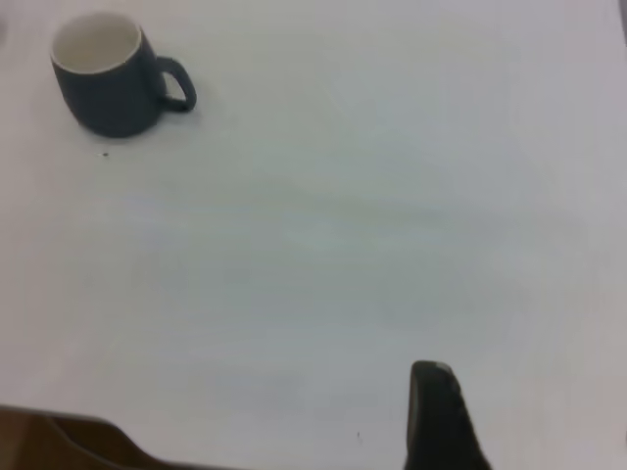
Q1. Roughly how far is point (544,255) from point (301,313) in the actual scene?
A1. Looks like 21.4 centimetres.

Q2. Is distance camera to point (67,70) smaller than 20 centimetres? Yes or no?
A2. No

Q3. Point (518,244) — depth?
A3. Approximately 51.8 centimetres.

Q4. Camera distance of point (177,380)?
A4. It's roughly 46.8 centimetres from the lens.

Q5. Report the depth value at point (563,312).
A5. Point (563,312) sits about 48.7 centimetres away.

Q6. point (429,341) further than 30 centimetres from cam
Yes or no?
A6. Yes

